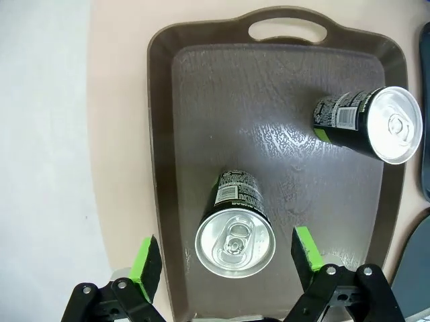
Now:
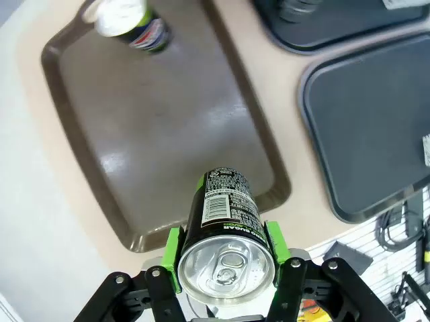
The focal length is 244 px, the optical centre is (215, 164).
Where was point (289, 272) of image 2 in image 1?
on the gripper
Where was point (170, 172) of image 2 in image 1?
[271, 272]
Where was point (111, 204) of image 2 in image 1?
[178, 280]
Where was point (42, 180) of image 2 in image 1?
[74, 204]
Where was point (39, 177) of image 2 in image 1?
[71, 199]
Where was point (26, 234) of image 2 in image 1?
[17, 240]
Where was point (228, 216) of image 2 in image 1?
moved
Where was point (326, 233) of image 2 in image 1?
out of view
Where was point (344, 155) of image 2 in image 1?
[404, 286]
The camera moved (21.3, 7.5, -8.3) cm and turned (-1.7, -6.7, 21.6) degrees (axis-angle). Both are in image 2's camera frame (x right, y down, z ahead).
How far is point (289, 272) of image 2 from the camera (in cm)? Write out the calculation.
Same point in image 1: it moves with the camera, so can't triangulate
Estimated depth ~ 10.9 cm
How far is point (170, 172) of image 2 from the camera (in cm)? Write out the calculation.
Same point in image 1: (271, 272)
Lens distortion: too large to triangulate
Estimated depth ~ 35.8 cm
